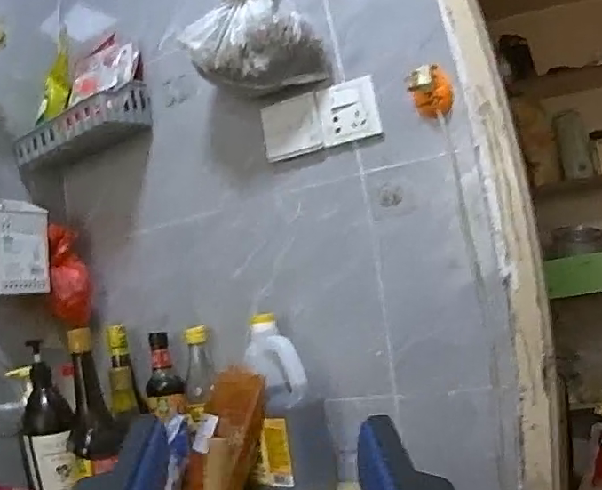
From where the camera is, is the point at (310, 322) the more distant one compared to the point at (586, 216)?
no
Which is nearer to us in this shot, the point at (390, 13) or the point at (574, 6)?
point at (390, 13)
nearer the camera? the point at (19, 354) or the point at (496, 12)
point at (19, 354)
What's the depth of the point at (448, 450) in this frame in millimetres?
660
